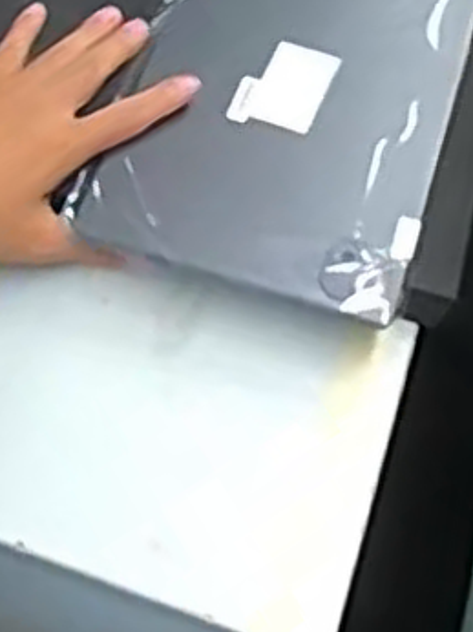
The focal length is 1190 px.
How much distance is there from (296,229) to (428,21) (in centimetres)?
15.9

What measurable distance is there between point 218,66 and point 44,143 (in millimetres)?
110

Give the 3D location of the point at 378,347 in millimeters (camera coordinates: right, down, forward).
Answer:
(72, 15, 618)

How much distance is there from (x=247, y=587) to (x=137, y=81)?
0.870 ft

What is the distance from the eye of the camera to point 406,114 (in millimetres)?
637

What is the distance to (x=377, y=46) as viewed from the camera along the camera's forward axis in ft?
2.149

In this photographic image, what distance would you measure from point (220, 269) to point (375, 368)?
93mm

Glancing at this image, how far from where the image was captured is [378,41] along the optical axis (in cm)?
65.8

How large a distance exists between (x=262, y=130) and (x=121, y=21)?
109 millimetres

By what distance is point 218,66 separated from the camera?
0.642m

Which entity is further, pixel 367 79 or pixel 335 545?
pixel 367 79

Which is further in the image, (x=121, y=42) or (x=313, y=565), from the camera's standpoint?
(x=121, y=42)

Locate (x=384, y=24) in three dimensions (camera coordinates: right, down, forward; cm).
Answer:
(8.4, -16.4, 66.4)

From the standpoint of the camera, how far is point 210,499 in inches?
23.01

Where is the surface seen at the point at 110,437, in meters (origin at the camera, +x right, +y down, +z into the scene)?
(-0.062, 0.058, 0.592)

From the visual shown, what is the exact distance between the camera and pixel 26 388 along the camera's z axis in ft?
1.962

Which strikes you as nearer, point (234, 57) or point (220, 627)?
point (220, 627)

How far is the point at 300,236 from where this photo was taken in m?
0.601

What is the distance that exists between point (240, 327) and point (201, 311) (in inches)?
0.84

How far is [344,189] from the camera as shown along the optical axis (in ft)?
2.011

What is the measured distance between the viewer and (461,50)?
2.163ft
